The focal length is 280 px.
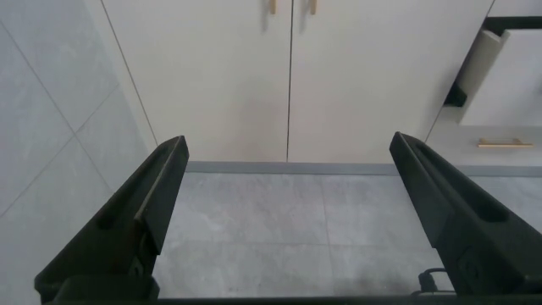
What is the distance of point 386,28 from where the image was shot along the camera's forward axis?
0.603 meters

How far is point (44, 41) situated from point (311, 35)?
52.5cm

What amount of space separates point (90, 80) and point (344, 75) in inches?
23.56

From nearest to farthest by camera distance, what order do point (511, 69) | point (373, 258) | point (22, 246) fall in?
1. point (22, 246)
2. point (511, 69)
3. point (373, 258)

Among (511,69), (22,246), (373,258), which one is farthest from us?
(373,258)

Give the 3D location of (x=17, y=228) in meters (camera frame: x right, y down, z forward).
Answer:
(-0.423, 0.120, 0.459)

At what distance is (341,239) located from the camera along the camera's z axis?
0.844m

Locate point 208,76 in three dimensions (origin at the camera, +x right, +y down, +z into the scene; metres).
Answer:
(-0.155, -0.205, 0.707)

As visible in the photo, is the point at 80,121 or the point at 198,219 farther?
the point at 198,219

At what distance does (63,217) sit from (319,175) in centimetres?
77.4

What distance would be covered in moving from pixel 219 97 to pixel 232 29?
188 millimetres

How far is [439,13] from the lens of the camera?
22.75 inches

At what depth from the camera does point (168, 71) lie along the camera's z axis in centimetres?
70.3

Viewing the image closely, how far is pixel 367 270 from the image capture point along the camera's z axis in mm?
777

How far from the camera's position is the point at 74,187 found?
58.5cm

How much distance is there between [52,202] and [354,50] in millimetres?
714

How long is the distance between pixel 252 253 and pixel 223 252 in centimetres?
8.7

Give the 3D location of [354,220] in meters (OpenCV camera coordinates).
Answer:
(0.277, 0.208, 0.893)

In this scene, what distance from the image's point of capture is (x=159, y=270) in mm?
788

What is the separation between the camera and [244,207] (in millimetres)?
947

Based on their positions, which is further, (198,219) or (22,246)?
(198,219)

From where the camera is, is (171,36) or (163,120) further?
(163,120)

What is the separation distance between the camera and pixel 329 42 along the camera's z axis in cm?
63.2
